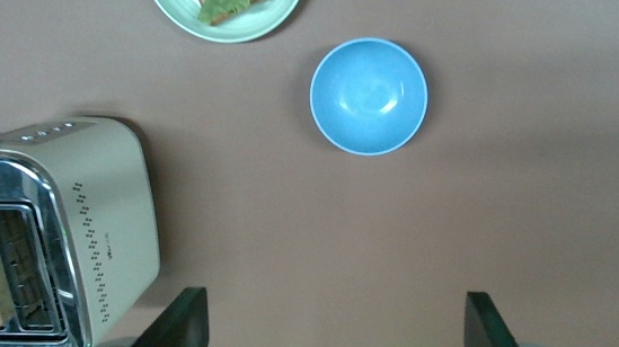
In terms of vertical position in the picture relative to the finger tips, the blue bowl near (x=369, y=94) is further up.
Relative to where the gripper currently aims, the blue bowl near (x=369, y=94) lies 1.6 centimetres right and 9.8 centimetres up.
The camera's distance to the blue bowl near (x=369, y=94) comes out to 53.5 centimetres.
